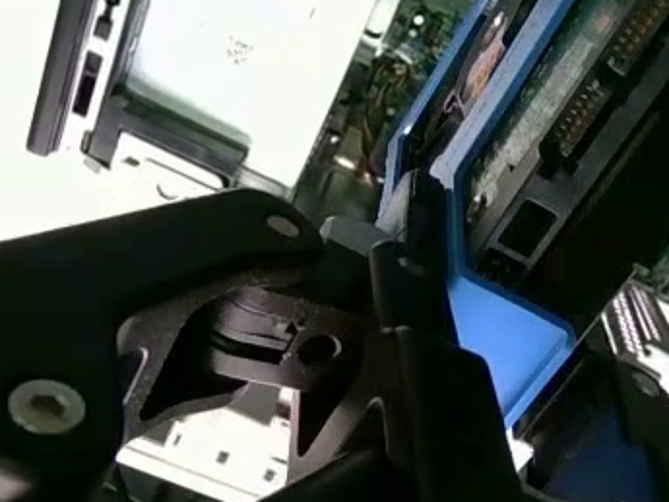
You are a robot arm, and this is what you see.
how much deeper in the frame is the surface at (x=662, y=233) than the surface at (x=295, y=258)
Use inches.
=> 0.8 inches
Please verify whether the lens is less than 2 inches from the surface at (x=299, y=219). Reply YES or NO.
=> NO
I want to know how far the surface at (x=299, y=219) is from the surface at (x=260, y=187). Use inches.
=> 8.5 inches
